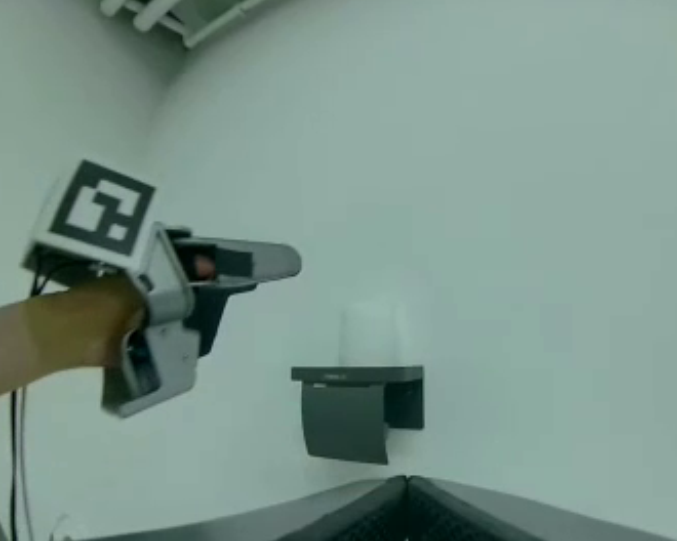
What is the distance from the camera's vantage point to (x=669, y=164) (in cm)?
32.4

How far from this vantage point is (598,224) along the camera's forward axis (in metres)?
0.362

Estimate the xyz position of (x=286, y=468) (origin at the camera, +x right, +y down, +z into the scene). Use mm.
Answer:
(-109, 346, 493)

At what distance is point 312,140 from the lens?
70.4cm

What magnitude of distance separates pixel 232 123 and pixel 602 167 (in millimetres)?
921

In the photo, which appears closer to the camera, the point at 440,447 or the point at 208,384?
the point at 440,447

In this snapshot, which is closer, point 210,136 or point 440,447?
point 440,447

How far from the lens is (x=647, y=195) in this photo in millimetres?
333

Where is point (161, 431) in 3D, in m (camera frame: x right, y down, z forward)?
(-0.466, 0.377, 0.694)

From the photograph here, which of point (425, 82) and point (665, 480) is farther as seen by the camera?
point (425, 82)

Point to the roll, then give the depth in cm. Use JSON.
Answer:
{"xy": [372, 330], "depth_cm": 44.3}

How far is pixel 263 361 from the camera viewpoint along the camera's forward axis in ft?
1.913

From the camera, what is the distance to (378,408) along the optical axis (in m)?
0.349

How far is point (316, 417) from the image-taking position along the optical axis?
15.48 inches

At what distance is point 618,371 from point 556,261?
0.182 metres

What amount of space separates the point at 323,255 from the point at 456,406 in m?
0.353

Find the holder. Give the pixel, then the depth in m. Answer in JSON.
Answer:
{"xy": [355, 404], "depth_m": 0.367}

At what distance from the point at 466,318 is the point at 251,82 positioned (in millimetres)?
965

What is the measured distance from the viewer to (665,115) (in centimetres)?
34.6
